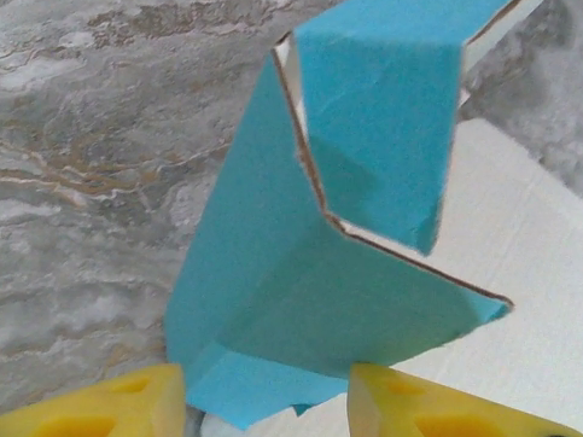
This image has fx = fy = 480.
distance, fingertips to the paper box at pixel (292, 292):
27 mm
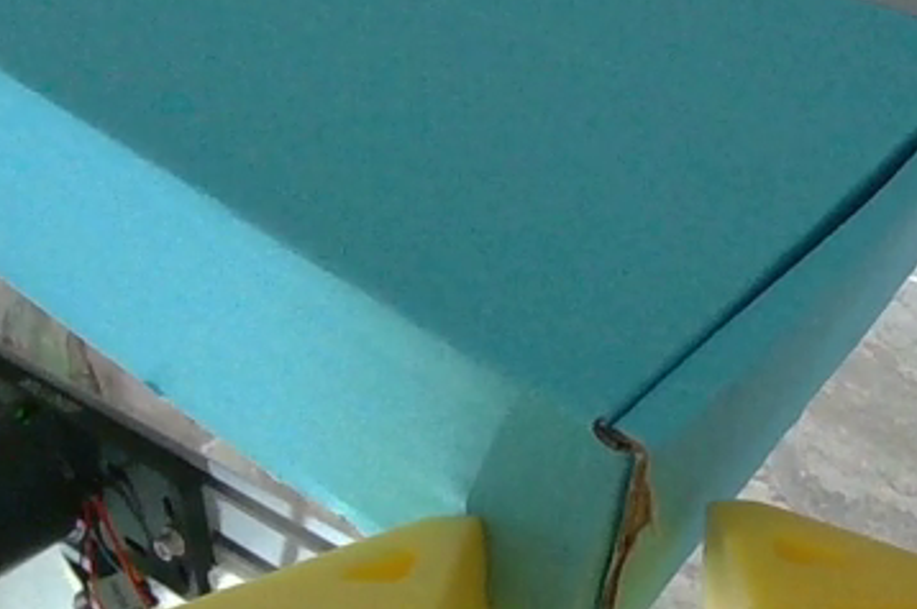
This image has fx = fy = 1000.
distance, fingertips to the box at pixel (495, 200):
35 mm
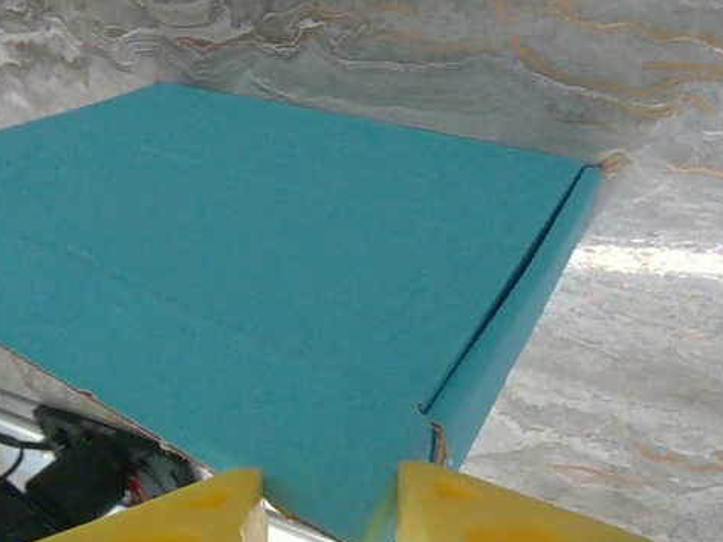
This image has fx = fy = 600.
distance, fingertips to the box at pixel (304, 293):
49 mm
